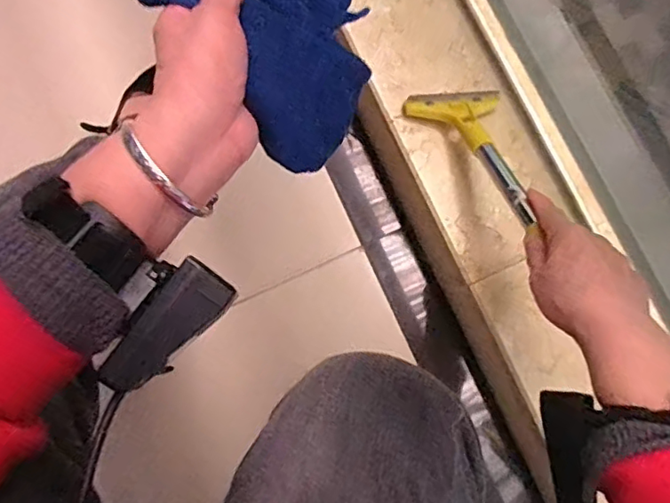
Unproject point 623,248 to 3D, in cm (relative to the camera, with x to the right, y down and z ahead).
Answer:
(28.5, -0.5, 55.7)

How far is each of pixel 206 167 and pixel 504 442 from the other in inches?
19.82

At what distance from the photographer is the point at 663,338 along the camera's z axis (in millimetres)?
353

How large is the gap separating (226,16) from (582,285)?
28.1 cm

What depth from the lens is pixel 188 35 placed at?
27.5cm

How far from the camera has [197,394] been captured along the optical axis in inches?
26.11

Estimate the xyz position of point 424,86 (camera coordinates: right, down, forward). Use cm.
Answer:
(9.5, -17.7, 58.5)

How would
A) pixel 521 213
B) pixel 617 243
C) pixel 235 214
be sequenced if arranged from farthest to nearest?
pixel 235 214, pixel 617 243, pixel 521 213

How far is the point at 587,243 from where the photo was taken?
0.42 m

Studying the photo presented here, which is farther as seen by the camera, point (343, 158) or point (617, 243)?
point (343, 158)

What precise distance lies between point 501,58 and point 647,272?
25.9 cm

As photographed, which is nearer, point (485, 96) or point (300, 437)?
point (300, 437)

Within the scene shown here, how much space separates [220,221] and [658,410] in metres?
0.47

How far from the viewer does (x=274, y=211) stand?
2.187 ft

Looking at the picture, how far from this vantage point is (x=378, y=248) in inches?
27.22

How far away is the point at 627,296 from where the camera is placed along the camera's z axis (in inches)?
15.01

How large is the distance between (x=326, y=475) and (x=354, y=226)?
1.308 ft

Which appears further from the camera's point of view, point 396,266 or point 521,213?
point 396,266

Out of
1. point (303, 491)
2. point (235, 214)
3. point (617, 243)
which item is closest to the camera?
point (303, 491)

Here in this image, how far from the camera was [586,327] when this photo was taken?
36.1cm

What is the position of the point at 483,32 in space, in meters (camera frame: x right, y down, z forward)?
(0.159, -0.235, 0.581)

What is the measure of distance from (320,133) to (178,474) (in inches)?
18.50

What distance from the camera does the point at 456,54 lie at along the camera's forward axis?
58.8 cm
